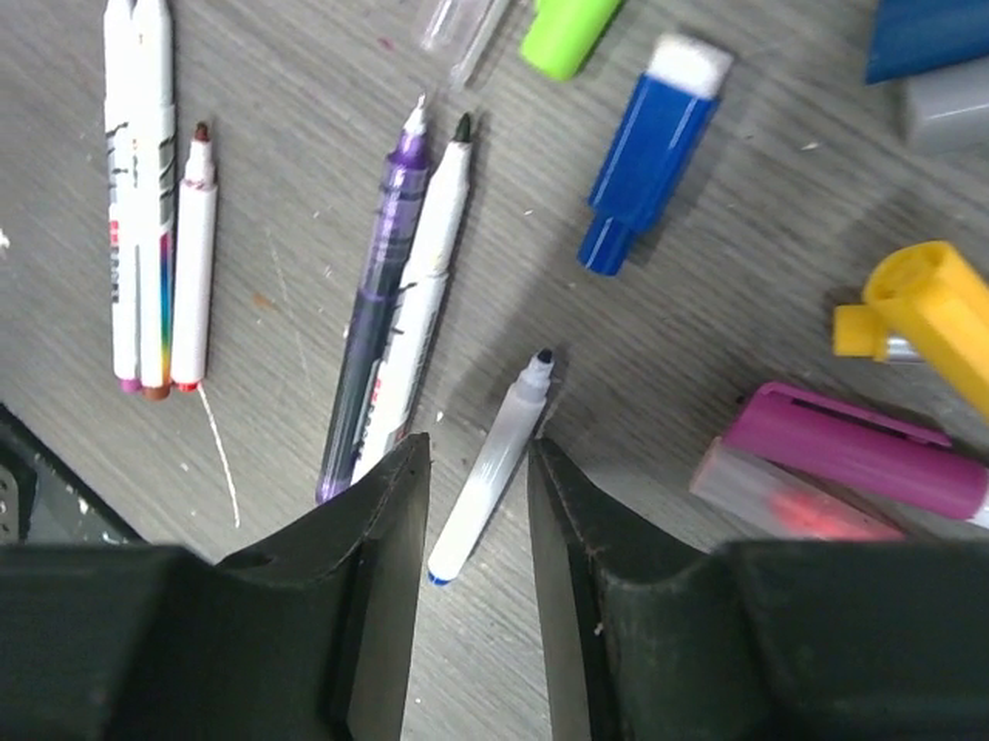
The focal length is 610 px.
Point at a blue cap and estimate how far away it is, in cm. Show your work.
Location: (609, 240)
Edge pixels: (593, 271), (618, 221)
Apparent size = sqrt((618 - 593)^2 + (271 - 221)^2) = 56 px
Physical size: about 1.0 cm
Depth = focal length * physical size / apparent size = 610 * 1.0 / 56 = 10.9 cm
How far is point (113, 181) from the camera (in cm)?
17.1
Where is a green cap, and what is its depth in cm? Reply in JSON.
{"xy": [567, 27], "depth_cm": 10.2}
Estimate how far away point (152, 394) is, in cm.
20.7
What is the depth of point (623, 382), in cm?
13.4
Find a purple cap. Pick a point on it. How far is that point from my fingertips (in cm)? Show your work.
Where the fingertips would meet: pixel (477, 450), depth: about 14.9 cm
Purple cap: pixel (853, 446), depth: about 10.7 cm
Forward = object depth - fingertip depth = 10.7 - 14.9 = -4.2 cm
Right of the fingertips: about 6.8 cm
Down from the fingertips: about -0.5 cm
Total distance = sqrt(forward^2 + right^2 + down^2) = sqrt((-4.2)^2 + 6.8^2 + (-0.5)^2) = 8.0 cm
